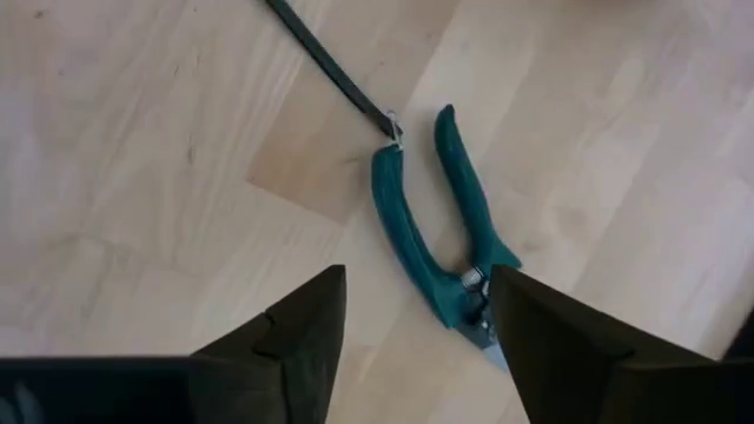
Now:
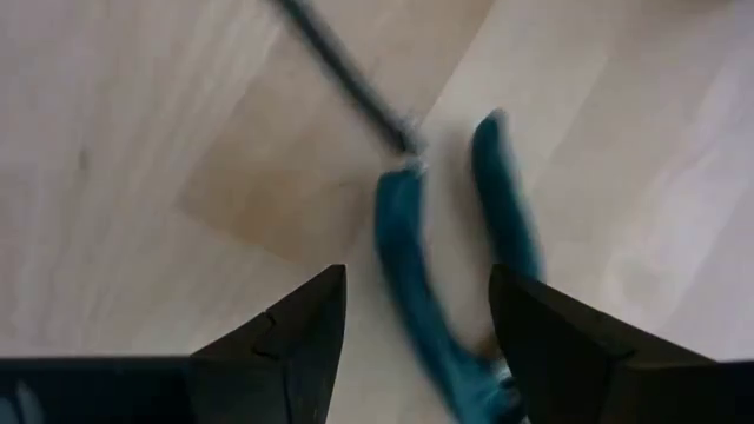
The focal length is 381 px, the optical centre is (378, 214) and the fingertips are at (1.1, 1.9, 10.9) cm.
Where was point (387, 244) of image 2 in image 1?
[381, 200]
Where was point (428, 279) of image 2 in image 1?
[412, 224]
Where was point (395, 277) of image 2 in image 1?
[387, 218]
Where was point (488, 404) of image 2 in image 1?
[458, 303]
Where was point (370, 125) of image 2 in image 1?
[364, 118]
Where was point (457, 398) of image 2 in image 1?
[436, 300]
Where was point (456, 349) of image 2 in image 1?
[435, 269]
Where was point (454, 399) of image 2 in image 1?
[434, 301]
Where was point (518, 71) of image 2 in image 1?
[468, 70]
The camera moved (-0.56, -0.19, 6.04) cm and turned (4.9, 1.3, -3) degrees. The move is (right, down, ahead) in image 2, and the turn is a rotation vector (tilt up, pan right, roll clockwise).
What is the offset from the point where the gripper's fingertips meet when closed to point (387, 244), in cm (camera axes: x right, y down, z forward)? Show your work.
In image 1: (381, 200)
Lens distortion: small
Without the rotation = (381, 200) rotated by (-4.9, -1.3, 3) degrees = (372, 233)
Shift in x = 372 - 387 = -15 px
Pixels from centre = 372 - 378 = -6 px
Depth = (focal length · move right - pixels from centre · move ahead) / shift = (381 · (-0.56) - (-6) · 6.04) / (-15) = (-213.36 - (-36.24)) / (-15) = -177.12 / (-15) = 11.8 cm
Right of the camera = (x - centre x) · depth / focal length = (387 - 378) · 11.8 / 381 = 0.3 cm
Down from the camera = (y - centre y) · depth / focal length = (244 - 214) · 11.8 / 381 = 0.9 cm
From the fingertips = (right, down, depth) - fingertips = (0.3, 0.9, 11.8) - (1.1, 1.9, 10.9) = (-0.8, -1.0, 0.9) cm
Would the fingertips close on that exact spot? maybe
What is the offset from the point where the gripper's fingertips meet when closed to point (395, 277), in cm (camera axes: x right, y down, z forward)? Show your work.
In image 1: (387, 218)
Lens distortion: small
Without the rotation = (387, 218) rotated by (-4.9, -1.3, 3) degrees = (377, 251)
Shift in y = 251 - 277 = -26 px
Pixels from centre = 251 - 214 = 37 px
Depth = (focal length · move down - pixels from centre · move ahead) / shift = (381 · (-0.19) - 37 · 6.04) / (-26) = (-72.39 - 223.48) / (-26) = -295.87 / (-26) = 11.4 cm
Right of the camera = (x - centre x) · depth / focal length = (395 - 378) · 11.4 / 381 = 0.5 cm
Down from the camera = (y - centre y) · depth / focal length = (277 - 214) · 11.4 / 381 = 1.9 cm
From the fingertips = (right, down, depth) - fingertips = (0.5, 1.9, 11.4) - (1.1, 1.9, 10.9) = (-0.6, 0.0, 0.5) cm
Would the fingertips close on that exact spot? yes
